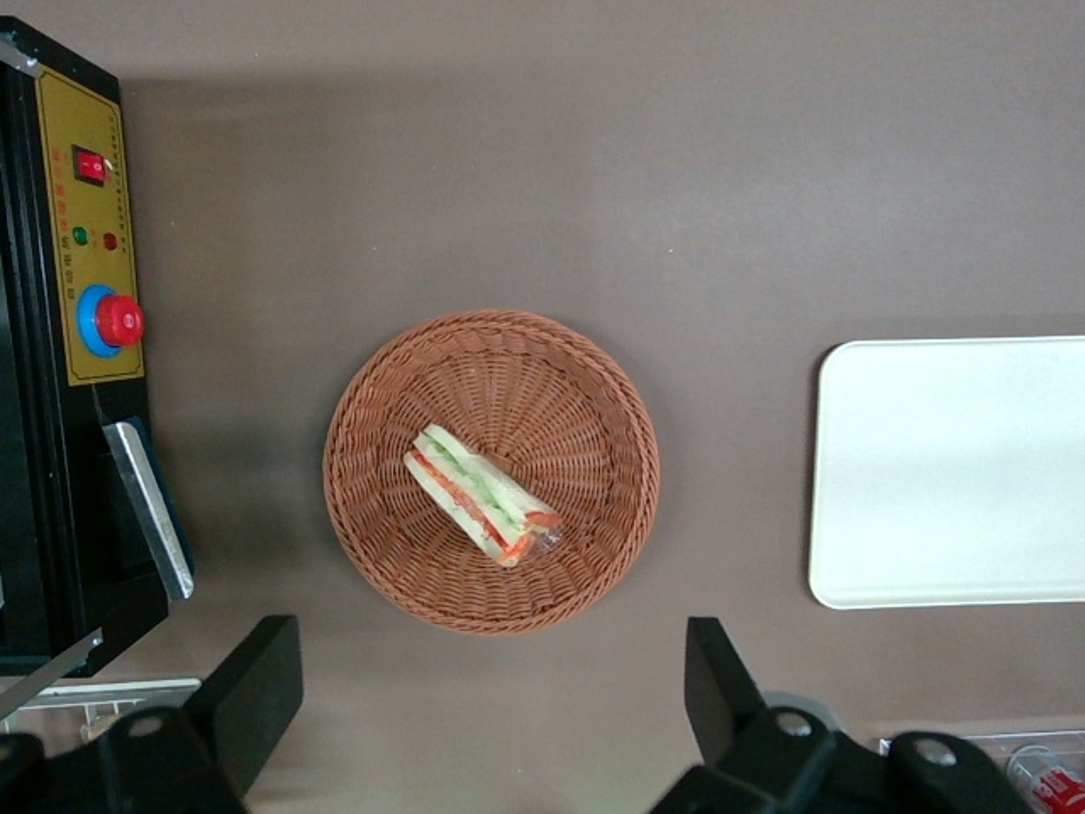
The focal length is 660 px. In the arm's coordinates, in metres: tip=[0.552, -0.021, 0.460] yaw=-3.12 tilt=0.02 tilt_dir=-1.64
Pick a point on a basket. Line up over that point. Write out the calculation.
Basket: at (514, 382)
Spot straight below the gripper: (530, 403)
Offset right in the image ≈ -0.014 m
Offset up in the image ≈ 0.019 m
Image right, in the arm's axes = (cos(yaw), sin(yaw)) = (cos(-3.12), sin(-3.12)) = (-1.000, -0.022)
Image up, in the arm's axes = (-sin(yaw), cos(yaw)) = (0.022, -1.000)
Move = offset right * image right + offset up * image up = -0.014 * (-1.000, -0.022) + 0.019 * (0.022, -1.000) = (0.014, -0.019) m
Goal = tip + move = (0.552, -0.021) + (0.014, -0.019) = (0.566, -0.040) m
Length of the move = sqrt(0.014^2 + (-0.019)^2) = 0.024 m
Lined up to begin with (within 0.02 m)? 0.024 >= 0.02, so no
